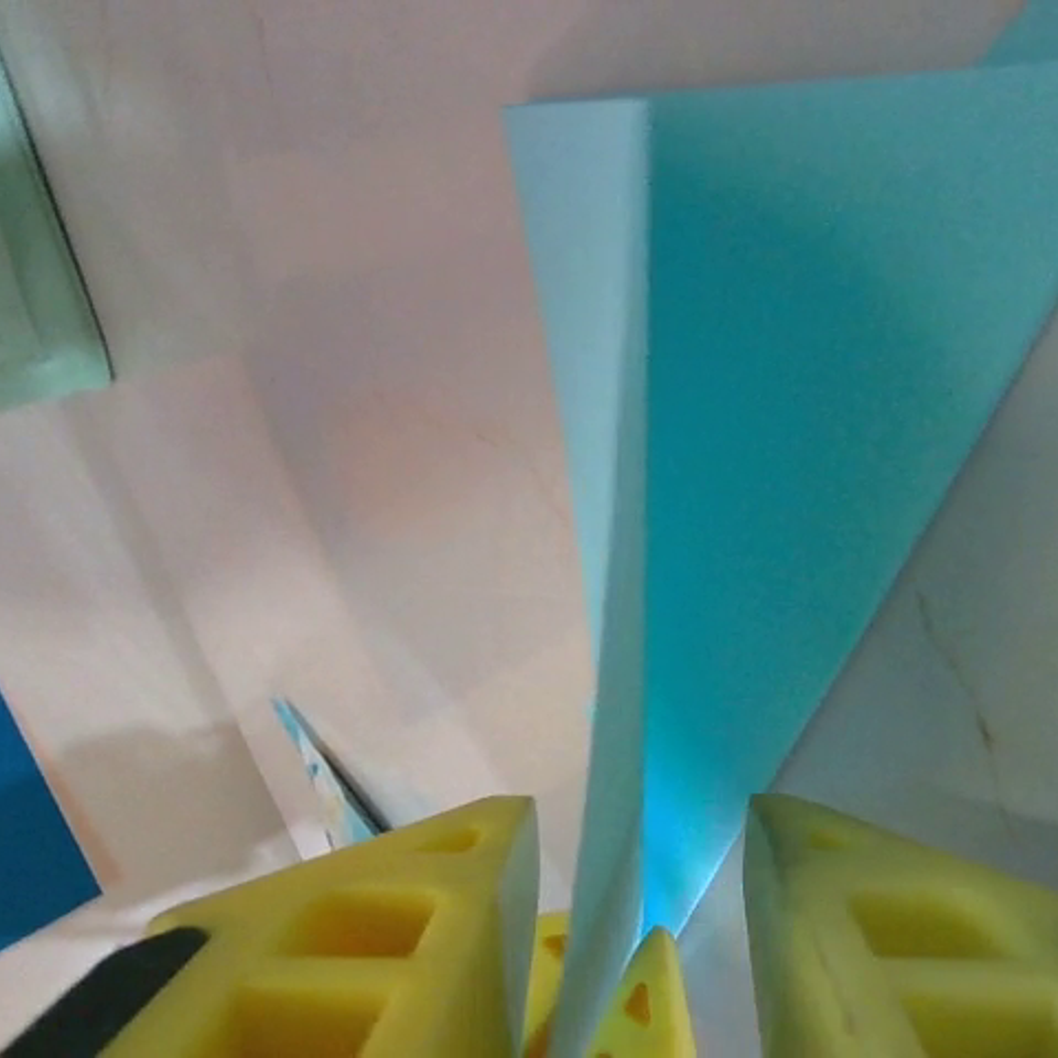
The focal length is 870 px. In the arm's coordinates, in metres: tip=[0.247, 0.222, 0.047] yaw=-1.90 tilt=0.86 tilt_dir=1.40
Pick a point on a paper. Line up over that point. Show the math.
Paper: pixel (818, 270)
Where the gripper would land: (853, 685)
Offset right in the picture ≈ -0.011 m
Offset up in the picture ≈ 0.052 m
Picture right, in the arm's axes = (cos(yaw), sin(yaw)) = (cos(-1.90), sin(-1.90)) = (-0.323, -0.946)
Picture up, in the arm's axes = (-sin(yaw), cos(yaw)) = (0.946, -0.323)
Move = offset right × picture right + offset up × picture up = -0.011 × (-0.323, -0.946) + 0.052 × (0.946, -0.323) = (0.053, -0.006) m
New position = tip + move = (0.247, 0.222) + (0.053, -0.006) = (0.300, 0.216) m
Distance to move = √(0.053² + (-0.006)²) = 0.053 m
Lined up before moving (within 0.02 m)? 0.053 ≥ 0.02, so no
